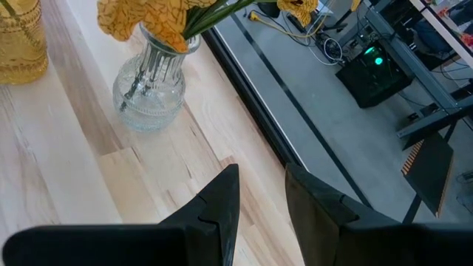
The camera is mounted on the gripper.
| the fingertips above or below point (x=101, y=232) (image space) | Above. |
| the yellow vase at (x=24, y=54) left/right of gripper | Left. |
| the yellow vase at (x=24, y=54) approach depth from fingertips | 117 millimeters. |
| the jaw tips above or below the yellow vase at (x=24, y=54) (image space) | Below. |
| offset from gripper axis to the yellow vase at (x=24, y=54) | Left 195 millimeters and up 49 millimeters. |
